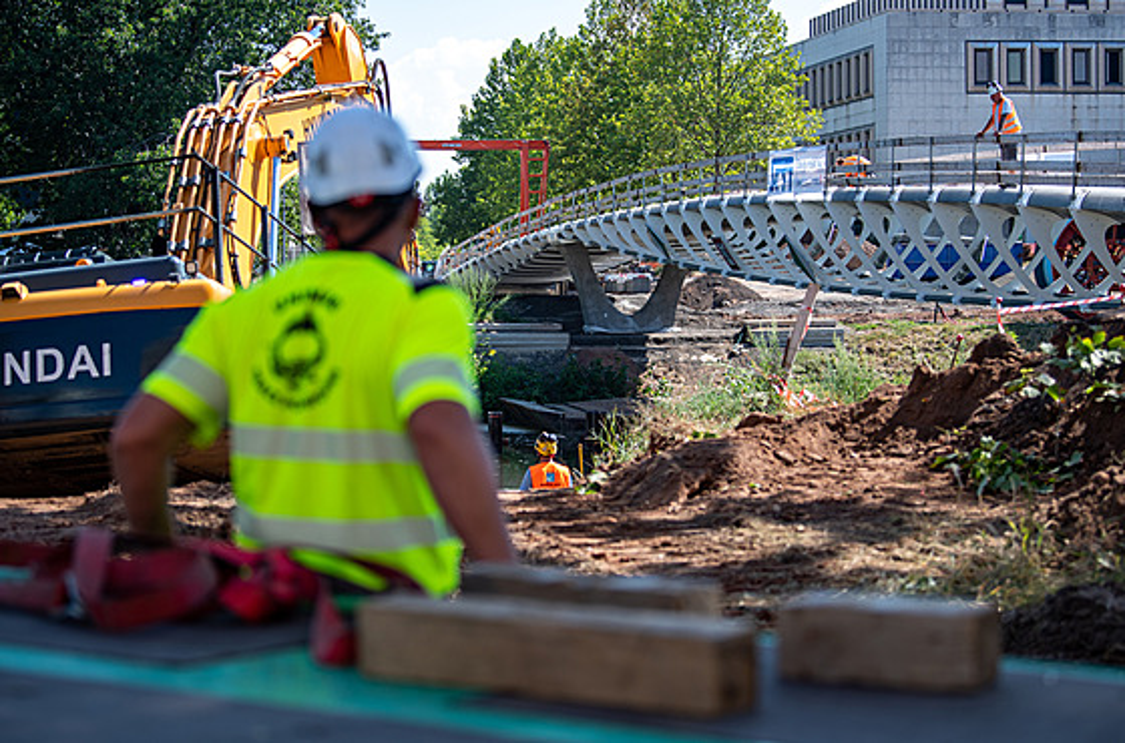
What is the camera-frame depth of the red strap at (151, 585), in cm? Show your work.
Edges: (69, 570), (209, 600)
Actual size across the line of sight ~ 26.3 cm
Size in the image = sqrt((209 - 69)**2 + (600 - 570)**2) = 143 px
Focal length ~ 1430 px
Distance = focal length * actual size / size in the image = 1430 * 26.3 / 143 = 263.0 cm
